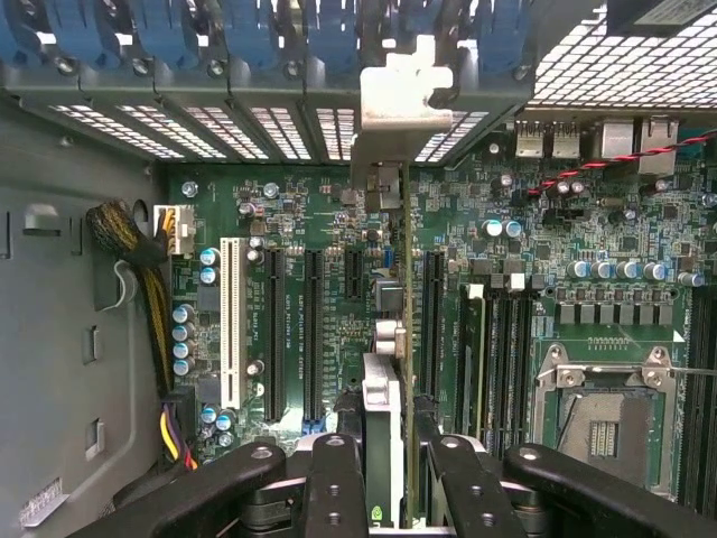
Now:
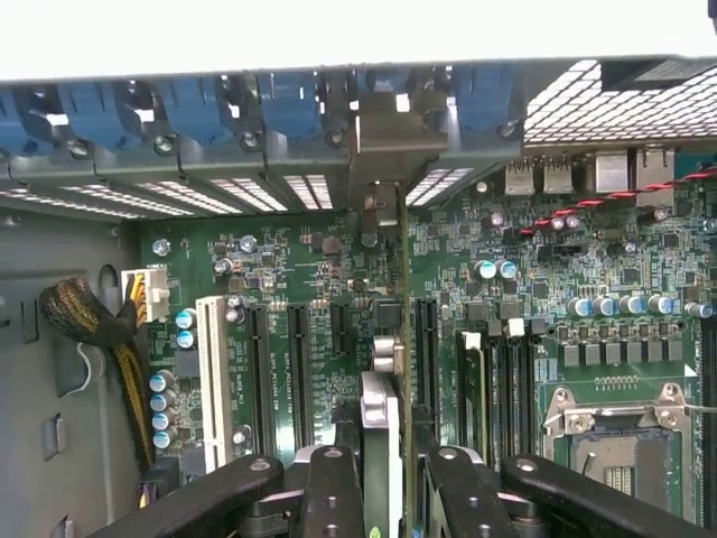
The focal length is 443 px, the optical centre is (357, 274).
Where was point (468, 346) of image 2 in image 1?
[471, 296]
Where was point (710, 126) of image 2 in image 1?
[712, 96]
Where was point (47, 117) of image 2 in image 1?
[117, 35]
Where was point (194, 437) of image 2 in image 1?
[210, 368]
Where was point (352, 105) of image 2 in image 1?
[384, 43]
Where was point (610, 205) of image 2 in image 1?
[613, 172]
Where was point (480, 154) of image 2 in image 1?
[495, 94]
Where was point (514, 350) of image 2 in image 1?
[514, 303]
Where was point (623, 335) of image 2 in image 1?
[618, 299]
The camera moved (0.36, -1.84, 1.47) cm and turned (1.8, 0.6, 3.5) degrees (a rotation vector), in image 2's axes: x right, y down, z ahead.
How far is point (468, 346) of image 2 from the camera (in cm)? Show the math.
In image 1: (471, 296)
Lens distortion: small
Corrected for the turn = (471, 296) rotated by (-1.8, -0.6, -3.5) degrees = (468, 303)
Shift in y = 303 − 346 = -43 px
Pixels from centre = 303 − 274 = 29 px
Depth = (focal length × move down − pixels from centre × move ahead) ÷ shift = (443 × (-1.84) − 29 × 1.47) ÷ (-43) = (-815.12 − 42.63) ÷ (-43) = -857.75 ÷ (-43) = 19.9 cm
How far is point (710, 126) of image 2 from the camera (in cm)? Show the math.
In image 1: (712, 96)
Lens distortion: small
Corrected for the turn = (712, 96) rotated by (-1.8, -0.6, -3.5) degrees = (689, 93)
Shift in y = 93 − 126 = -33 px
Pixels from centre = 93 − 274 = -181 px
Depth = (focal length × move down − pixels from centre × move ahead) ÷ shift = (443 × (-1.84) − (-181) × 1.47) ÷ (-33) = (-815.12 − (-266.07)) ÷ (-33) = -549.05 ÷ (-33) = 16.6 cm
